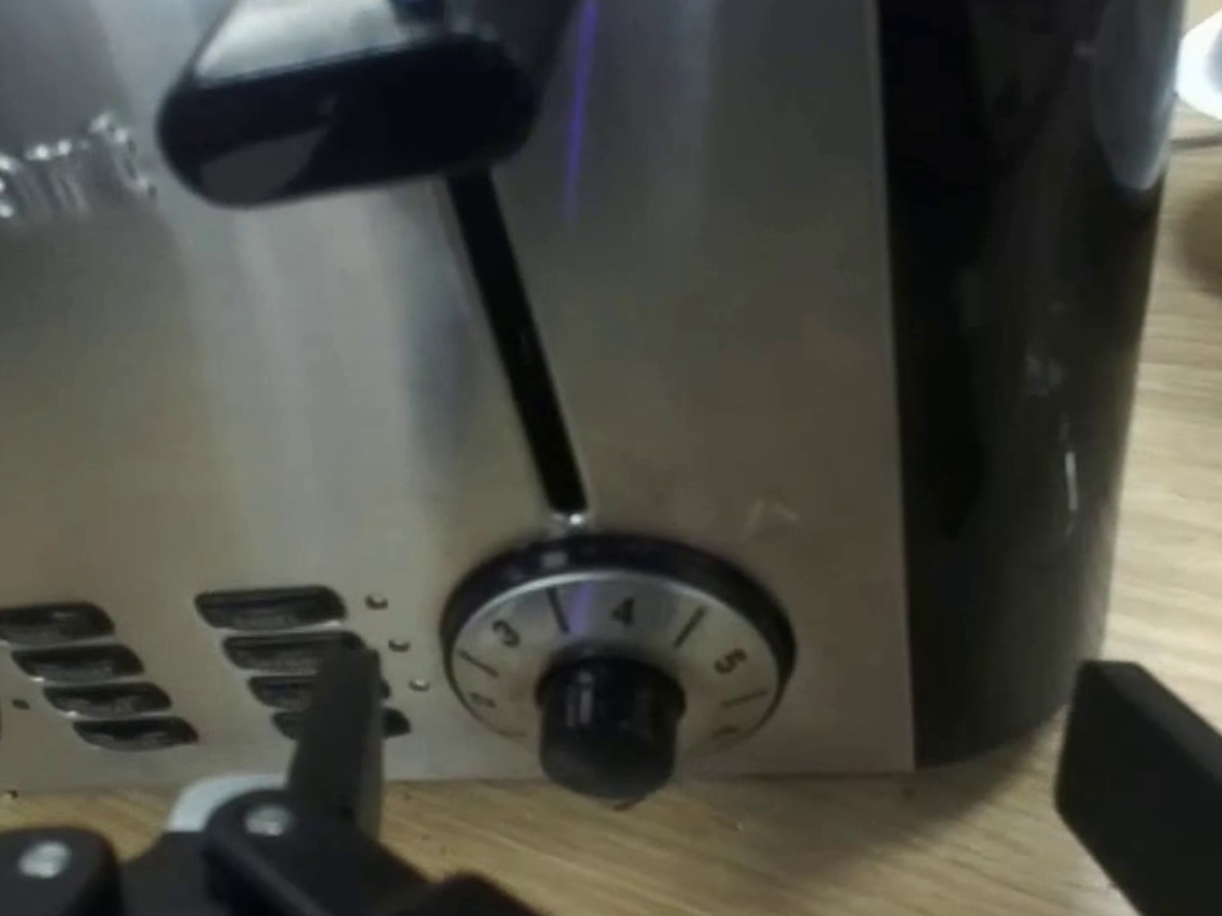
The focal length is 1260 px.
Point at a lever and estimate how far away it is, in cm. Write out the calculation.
Position in the image: (365, 78)
Opposite edges: (174, 84), (566, 24)
Size in pixels = sqrt((566 - 174)^2 + (84 - 24)^2) = 397 px
True size: about 3.2 cm
Depth = focal length * true size / size in pixels = 1260 * 3.2 / 397 = 10.2 cm
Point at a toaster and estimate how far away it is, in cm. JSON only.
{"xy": [97, 313], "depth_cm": 14.8}
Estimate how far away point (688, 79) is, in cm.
11.8
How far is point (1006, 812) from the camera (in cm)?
20.2
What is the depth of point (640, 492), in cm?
15.8
